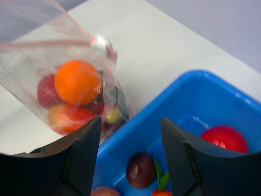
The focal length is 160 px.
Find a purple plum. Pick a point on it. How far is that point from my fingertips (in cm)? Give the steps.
Where the fingertips would meet: pixel (130, 120), depth ≈ 14.9 cm
Purple plum: pixel (140, 169), depth ≈ 29.0 cm
Forward = object depth - fingertip depth = 29.0 - 14.9 = 14.1 cm
Right of the fingertips ≈ 1.8 cm
Down from the fingertips ≈ 10.8 cm
Straight-line distance = sqrt(forward^2 + right^2 + down^2) = sqrt(14.1^2 + 1.8^2 + 10.8^2) = 17.9 cm
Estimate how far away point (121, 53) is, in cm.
51.3
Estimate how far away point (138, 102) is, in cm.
41.7
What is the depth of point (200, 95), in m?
0.311
